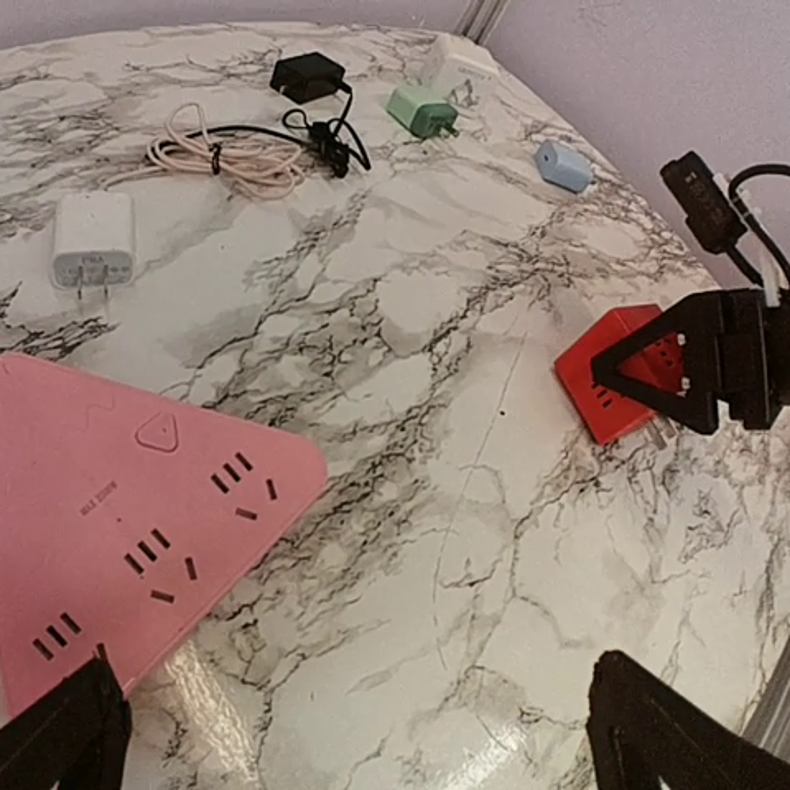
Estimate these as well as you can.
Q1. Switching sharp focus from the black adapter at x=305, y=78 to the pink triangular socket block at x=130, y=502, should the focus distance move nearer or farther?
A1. nearer

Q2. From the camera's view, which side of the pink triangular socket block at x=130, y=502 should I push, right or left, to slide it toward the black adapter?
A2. left

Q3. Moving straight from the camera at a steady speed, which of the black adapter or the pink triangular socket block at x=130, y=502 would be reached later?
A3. the black adapter

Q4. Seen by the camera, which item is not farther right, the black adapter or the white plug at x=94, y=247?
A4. the white plug

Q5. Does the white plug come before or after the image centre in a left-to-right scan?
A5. before

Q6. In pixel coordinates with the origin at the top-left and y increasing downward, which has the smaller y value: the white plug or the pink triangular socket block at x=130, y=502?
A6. the white plug

